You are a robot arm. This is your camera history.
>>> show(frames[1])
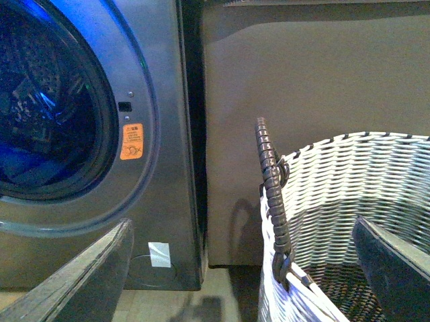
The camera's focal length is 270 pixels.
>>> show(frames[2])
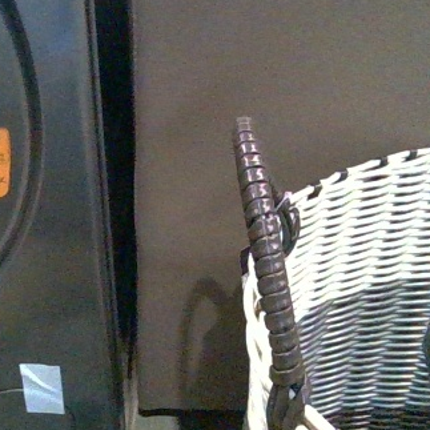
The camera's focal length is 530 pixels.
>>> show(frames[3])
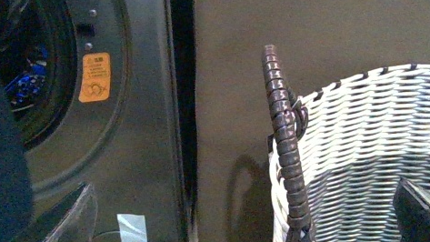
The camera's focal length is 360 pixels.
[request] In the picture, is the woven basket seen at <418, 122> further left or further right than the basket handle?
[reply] right
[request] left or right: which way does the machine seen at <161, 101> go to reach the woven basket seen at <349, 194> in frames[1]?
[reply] right
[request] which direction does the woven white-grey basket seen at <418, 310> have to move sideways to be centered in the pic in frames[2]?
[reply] left
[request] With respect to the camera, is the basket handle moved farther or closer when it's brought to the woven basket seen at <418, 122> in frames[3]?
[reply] farther
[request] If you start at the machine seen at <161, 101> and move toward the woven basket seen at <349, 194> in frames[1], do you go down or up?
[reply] down
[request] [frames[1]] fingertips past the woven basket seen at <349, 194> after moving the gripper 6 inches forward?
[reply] no
